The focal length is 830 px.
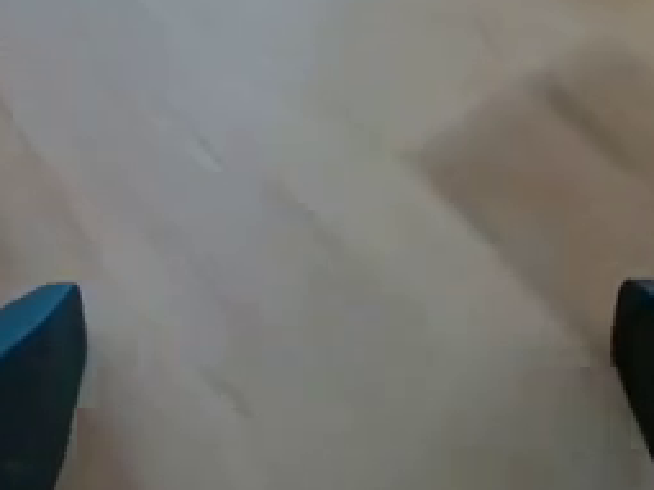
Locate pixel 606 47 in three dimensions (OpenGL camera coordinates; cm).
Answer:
(4.8, 3.4, -14.5)

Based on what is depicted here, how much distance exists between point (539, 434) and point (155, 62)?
3.40 inches

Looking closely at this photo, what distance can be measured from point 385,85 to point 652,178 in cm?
4.5

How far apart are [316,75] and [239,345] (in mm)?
50

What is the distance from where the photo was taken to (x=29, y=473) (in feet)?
0.296

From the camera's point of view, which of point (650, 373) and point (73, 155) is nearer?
point (650, 373)

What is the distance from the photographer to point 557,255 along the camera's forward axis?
0.411ft

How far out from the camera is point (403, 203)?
13.0 cm

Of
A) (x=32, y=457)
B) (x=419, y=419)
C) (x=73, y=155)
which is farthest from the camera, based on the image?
(x=73, y=155)

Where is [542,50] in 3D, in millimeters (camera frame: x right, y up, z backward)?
(37, 34, -144)

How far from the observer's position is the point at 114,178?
0.132 metres

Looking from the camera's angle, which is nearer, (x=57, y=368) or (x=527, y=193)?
(x=57, y=368)

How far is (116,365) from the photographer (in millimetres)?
117

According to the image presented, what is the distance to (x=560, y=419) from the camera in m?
0.114

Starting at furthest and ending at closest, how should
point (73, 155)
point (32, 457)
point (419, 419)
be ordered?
point (73, 155) > point (419, 419) > point (32, 457)

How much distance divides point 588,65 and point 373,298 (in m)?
0.058

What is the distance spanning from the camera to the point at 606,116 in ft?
0.450

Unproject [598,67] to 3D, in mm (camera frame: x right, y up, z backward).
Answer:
(46, 30, -142)

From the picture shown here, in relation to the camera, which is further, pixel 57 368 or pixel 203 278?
pixel 203 278

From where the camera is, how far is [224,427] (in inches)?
4.45

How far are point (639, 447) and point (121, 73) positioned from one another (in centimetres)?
9.9

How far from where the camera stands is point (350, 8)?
0.489ft
